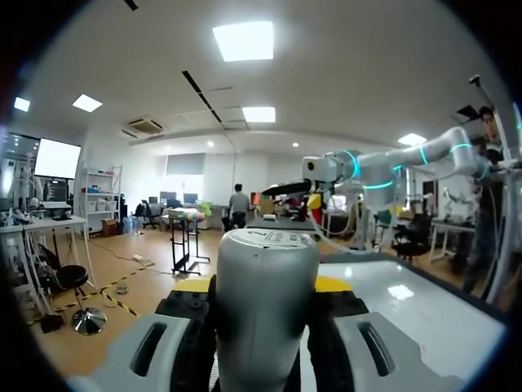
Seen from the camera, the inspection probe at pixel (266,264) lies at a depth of 0.07 meters.
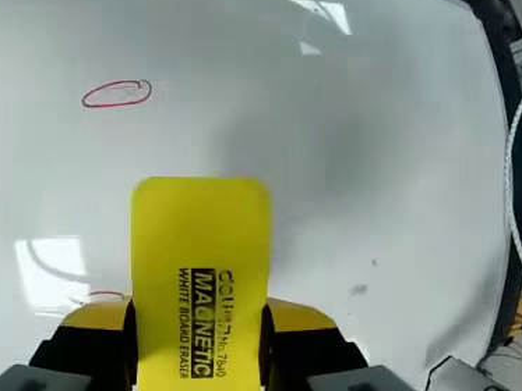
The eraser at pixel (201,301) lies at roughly 0.09 meters from the camera.
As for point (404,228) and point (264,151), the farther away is point (404,228).
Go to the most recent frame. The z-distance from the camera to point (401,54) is 0.25 meters.
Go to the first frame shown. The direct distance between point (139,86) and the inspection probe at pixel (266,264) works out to 3.00 meters.
